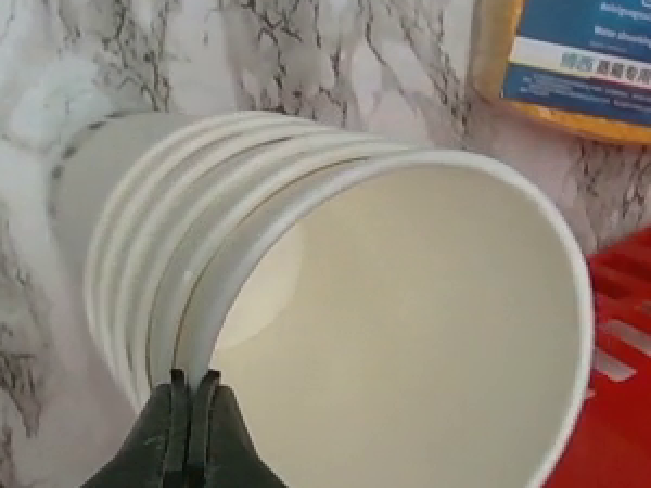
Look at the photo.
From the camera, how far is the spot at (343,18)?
around 339 millimetres
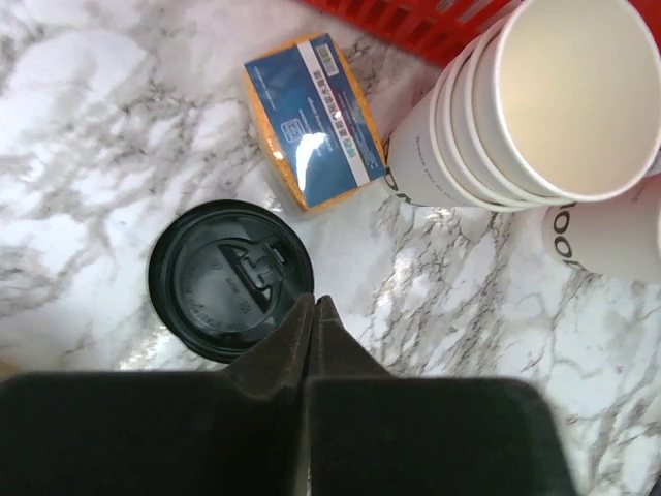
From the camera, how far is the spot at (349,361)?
around 86 millimetres
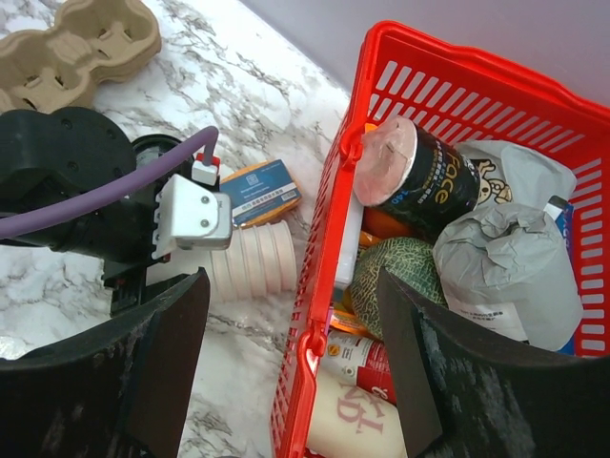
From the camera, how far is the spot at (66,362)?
around 64 millimetres
